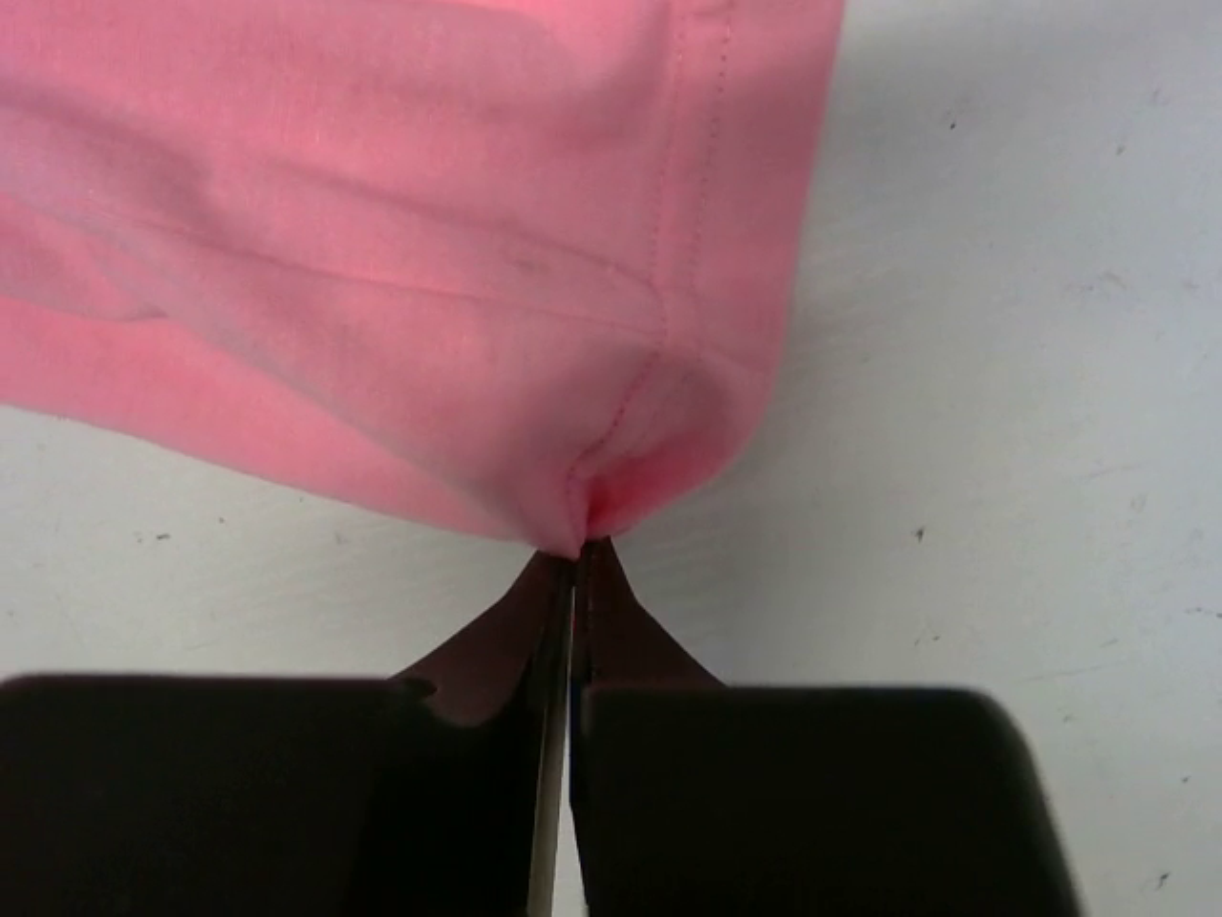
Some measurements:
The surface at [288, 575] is 0.0cm above the work surface.
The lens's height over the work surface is 12.4cm.
